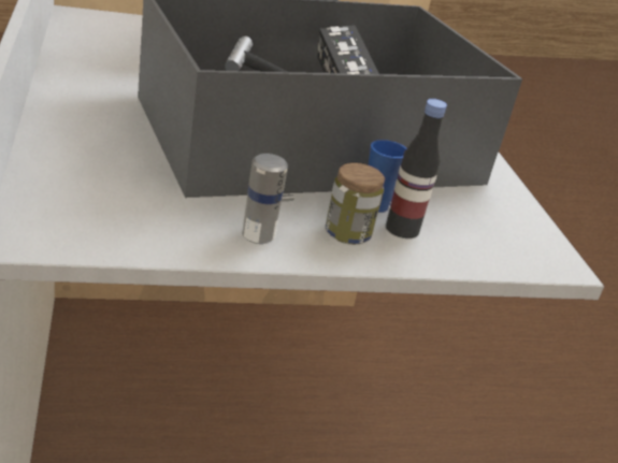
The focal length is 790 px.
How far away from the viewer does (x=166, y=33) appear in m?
1.360

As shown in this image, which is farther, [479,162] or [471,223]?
[479,162]

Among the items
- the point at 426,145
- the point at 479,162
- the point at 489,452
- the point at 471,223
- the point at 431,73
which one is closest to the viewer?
the point at 426,145

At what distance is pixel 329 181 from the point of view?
1396mm

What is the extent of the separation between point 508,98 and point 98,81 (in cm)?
82.6

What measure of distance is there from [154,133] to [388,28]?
0.582m

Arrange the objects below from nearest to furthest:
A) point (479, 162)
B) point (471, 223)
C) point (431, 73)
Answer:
point (471, 223)
point (479, 162)
point (431, 73)

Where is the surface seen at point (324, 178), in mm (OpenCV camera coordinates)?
(26, -92, 1390)

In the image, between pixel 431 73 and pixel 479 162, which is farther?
pixel 431 73

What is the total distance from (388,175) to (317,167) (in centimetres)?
12.6

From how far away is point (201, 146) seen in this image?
1.266 m

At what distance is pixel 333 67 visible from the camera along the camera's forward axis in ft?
5.122

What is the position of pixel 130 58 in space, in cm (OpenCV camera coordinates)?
(-39.8, -38.6, 177.8)

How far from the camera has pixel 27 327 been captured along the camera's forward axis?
1725 mm

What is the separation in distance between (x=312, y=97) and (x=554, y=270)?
49.1 cm

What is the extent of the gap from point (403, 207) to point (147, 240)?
1.348ft

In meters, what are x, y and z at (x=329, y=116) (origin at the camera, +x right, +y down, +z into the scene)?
(0.034, -0.191, 1.322)

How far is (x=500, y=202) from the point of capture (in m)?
1.489

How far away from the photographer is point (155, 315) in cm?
247.2

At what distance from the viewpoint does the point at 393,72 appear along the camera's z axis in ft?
5.889

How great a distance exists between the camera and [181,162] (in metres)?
1.317

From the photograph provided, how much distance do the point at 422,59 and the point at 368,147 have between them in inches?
16.87

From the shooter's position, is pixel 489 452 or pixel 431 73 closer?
pixel 431 73
